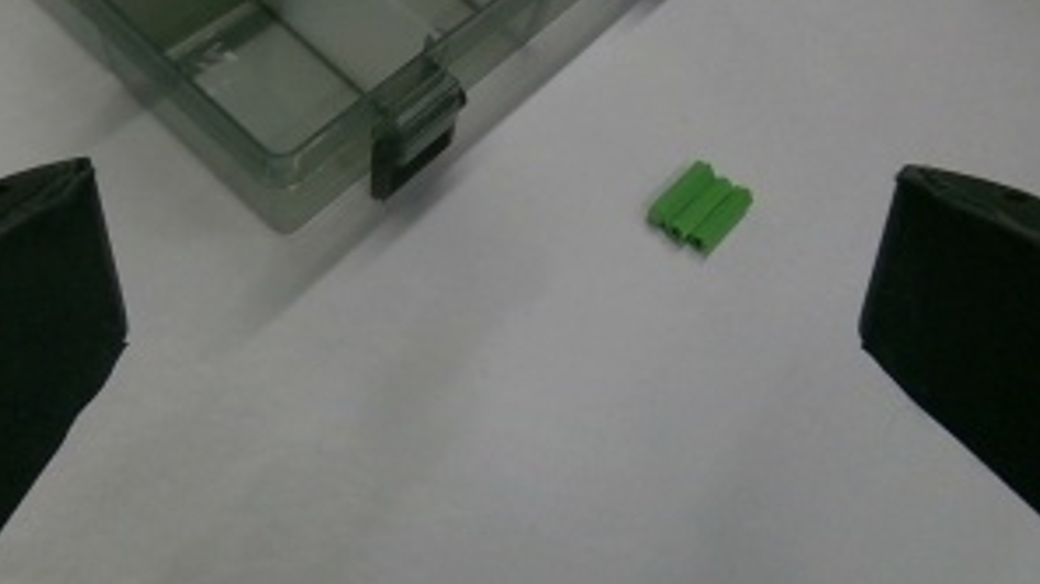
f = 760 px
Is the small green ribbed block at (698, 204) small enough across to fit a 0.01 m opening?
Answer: No.
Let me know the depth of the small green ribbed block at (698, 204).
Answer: Around 21.0 cm.
